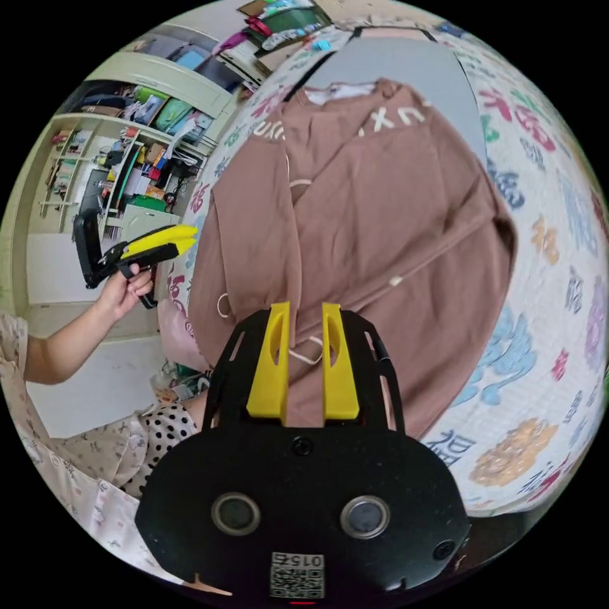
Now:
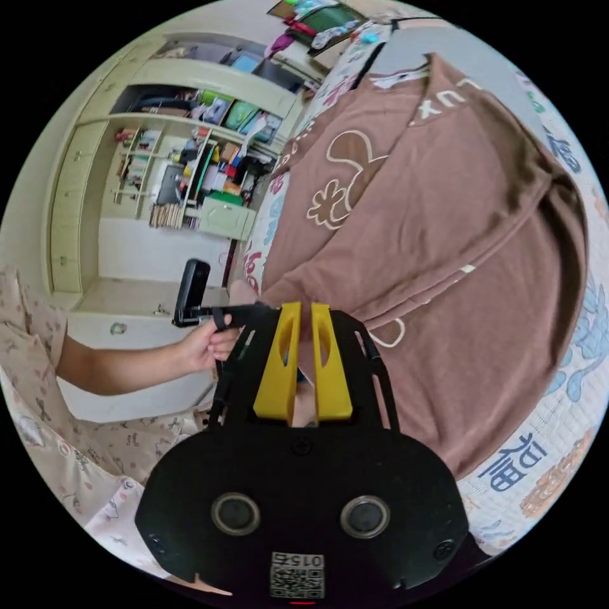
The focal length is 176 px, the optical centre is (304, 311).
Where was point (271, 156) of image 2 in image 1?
[197, 157]
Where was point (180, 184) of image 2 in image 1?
[103, 190]
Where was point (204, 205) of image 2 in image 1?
[126, 213]
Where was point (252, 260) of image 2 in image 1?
[176, 283]
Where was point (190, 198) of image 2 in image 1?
[112, 205]
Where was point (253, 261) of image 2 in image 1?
[177, 285]
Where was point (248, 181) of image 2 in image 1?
[172, 183]
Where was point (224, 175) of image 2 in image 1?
[148, 178]
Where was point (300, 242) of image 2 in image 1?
[219, 271]
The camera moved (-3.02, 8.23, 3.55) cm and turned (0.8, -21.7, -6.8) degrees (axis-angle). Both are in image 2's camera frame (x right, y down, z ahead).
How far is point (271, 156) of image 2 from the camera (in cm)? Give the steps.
In image 1: (197, 157)
Lens distortion: too large to triangulate
Estimated depth ~ 243.4 cm
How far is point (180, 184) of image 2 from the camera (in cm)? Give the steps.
In image 1: (103, 190)
Lens distortion: too large to triangulate
Estimated depth ~ 220.2 cm
